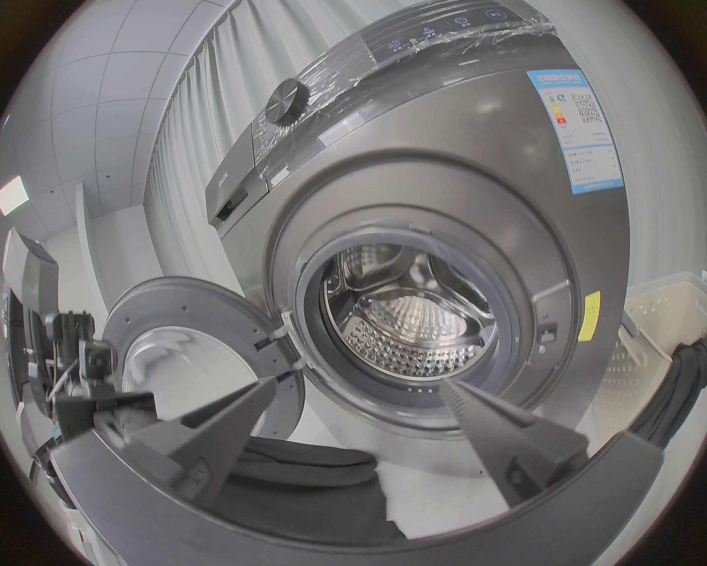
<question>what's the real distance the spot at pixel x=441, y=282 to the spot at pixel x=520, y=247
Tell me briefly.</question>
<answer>Roughly 33 cm.</answer>
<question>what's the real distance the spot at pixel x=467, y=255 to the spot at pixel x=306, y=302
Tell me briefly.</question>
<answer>Roughly 24 cm.</answer>
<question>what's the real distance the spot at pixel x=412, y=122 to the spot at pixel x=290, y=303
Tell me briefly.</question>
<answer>Roughly 30 cm.</answer>
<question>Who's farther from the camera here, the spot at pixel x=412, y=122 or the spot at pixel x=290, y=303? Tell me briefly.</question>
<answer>The more distant is the spot at pixel x=290, y=303.</answer>
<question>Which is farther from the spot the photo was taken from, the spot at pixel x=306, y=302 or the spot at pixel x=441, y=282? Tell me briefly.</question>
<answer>The spot at pixel x=441, y=282 is more distant.</answer>
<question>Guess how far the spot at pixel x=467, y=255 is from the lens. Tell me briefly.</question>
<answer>16 cm or so.</answer>
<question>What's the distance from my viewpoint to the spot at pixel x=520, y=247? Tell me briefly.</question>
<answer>Looks like 13 cm.</answer>
